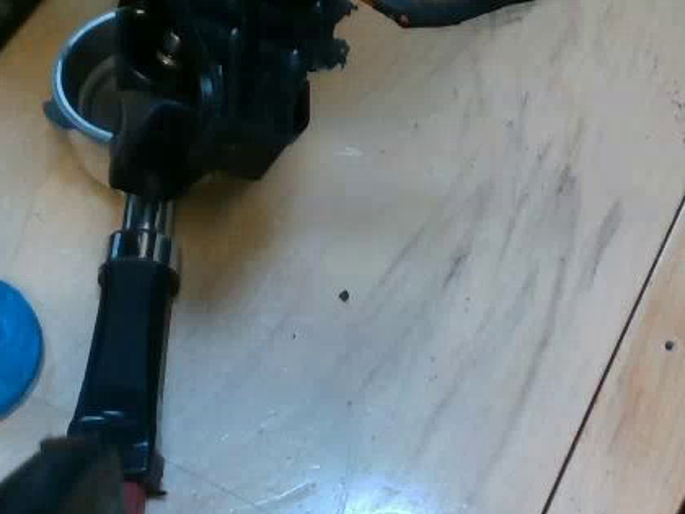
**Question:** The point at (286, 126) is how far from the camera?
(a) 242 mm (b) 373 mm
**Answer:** a

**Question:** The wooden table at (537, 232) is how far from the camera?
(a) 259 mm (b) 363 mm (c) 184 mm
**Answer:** b

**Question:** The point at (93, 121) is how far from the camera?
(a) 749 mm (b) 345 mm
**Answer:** b

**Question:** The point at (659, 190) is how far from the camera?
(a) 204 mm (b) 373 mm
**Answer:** b

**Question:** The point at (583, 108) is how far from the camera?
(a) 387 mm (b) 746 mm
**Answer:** a

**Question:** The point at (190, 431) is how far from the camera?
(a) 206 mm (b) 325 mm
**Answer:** b

